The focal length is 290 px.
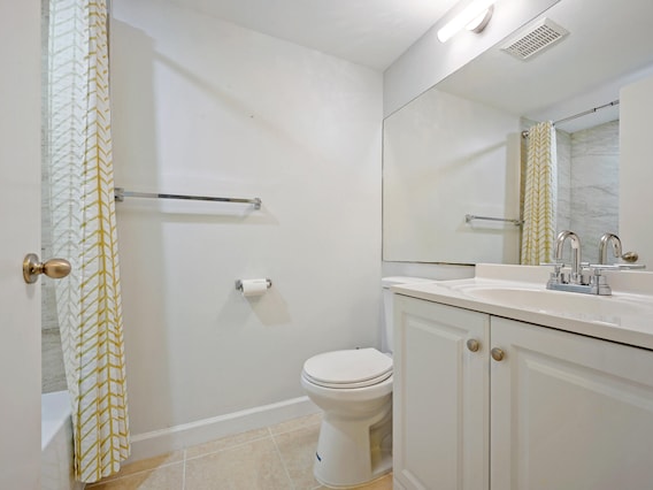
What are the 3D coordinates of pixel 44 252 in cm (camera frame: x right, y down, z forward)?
(-123, 3, 132)

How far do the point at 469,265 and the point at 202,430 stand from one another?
1534mm

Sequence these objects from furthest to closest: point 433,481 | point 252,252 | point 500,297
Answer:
point 252,252 → point 500,297 → point 433,481

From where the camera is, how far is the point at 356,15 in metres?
1.46

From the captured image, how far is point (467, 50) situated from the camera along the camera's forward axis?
1387mm

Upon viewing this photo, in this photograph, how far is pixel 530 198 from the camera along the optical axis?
1175mm

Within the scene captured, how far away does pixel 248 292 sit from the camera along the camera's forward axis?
4.86ft

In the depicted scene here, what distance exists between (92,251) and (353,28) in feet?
5.25

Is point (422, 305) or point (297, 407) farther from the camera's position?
point (297, 407)

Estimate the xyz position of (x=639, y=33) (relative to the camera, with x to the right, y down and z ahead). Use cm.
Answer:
(97, -65, 87)

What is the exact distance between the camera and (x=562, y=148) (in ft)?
3.51

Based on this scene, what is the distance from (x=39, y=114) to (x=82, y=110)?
638mm

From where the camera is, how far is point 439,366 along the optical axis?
0.87 meters

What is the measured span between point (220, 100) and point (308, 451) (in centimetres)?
176

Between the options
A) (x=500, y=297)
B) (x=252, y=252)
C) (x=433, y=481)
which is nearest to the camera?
(x=433, y=481)

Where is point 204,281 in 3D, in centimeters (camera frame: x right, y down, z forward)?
(-60, 18, 147)

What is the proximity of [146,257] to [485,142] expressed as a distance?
5.49 feet

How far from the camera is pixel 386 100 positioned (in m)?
1.90

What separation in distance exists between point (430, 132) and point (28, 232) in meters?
1.69

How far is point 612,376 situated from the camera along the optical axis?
526mm

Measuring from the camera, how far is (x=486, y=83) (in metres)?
1.34
